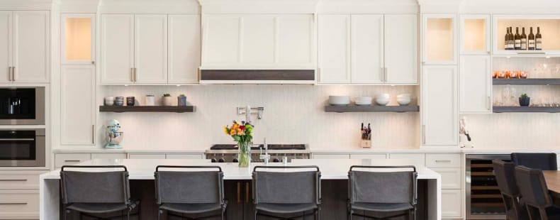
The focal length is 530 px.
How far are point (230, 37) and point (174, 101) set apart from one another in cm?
120

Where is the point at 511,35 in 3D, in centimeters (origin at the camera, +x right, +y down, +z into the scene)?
(293, -95, 670)

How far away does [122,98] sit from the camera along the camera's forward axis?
6777 millimetres

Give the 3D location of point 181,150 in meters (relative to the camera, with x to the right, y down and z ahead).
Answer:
(-1.19, 0.49, 6.41)

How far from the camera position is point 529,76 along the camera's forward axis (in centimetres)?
685

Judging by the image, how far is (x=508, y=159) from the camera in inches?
247

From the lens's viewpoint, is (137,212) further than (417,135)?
No

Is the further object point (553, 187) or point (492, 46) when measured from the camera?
point (492, 46)

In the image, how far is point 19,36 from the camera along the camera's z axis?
636cm

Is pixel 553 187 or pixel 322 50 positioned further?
pixel 322 50

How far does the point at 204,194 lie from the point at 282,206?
597 mm

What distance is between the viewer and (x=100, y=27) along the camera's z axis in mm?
6578

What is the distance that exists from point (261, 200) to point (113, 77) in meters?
3.43

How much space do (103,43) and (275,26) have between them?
2.15m

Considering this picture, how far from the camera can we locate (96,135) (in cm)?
653

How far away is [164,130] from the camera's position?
7023mm

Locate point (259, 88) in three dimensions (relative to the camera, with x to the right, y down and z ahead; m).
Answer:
(-0.28, -0.29, 6.98)

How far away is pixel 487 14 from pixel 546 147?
75.4 inches

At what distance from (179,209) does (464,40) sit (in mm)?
4576

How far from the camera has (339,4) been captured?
6.58 m

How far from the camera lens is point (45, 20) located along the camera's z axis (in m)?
6.36
